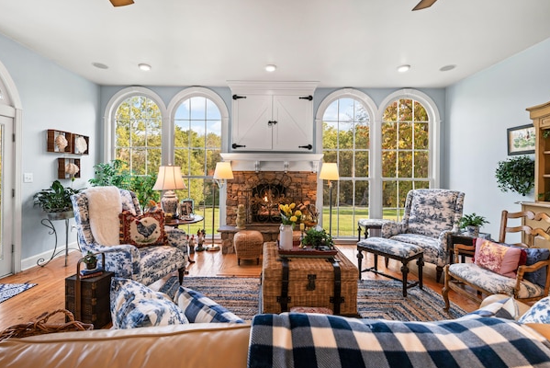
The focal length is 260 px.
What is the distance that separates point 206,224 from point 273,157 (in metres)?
1.80

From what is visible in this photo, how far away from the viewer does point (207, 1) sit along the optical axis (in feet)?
7.62

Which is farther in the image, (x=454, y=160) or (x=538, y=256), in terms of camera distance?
(x=454, y=160)

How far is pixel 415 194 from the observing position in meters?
3.64

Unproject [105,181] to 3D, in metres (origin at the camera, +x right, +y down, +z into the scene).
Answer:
(-2.80, -0.04, 4.21)

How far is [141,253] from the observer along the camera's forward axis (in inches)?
99.4

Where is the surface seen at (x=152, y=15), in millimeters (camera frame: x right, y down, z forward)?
(-1208, -1665, 2513)

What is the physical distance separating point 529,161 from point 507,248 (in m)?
1.90

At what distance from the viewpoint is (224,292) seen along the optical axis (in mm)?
2714

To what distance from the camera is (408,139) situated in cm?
487

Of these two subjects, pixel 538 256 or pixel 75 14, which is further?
pixel 75 14

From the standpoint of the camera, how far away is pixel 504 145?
145 inches

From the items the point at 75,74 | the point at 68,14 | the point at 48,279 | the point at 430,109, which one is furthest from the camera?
the point at 430,109

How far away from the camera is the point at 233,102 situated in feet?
14.7

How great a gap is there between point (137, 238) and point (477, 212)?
4792 mm

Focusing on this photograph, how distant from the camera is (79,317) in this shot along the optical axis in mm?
1923

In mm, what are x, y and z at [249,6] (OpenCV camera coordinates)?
(-244, -1664, 2415)

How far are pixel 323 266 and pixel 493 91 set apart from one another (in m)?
3.76

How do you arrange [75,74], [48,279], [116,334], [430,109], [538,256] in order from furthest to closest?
1. [430,109]
2. [75,74]
3. [48,279]
4. [538,256]
5. [116,334]

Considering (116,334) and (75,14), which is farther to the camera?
(75,14)

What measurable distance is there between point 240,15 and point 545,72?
3612mm

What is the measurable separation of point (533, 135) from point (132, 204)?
491cm

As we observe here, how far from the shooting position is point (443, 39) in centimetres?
300
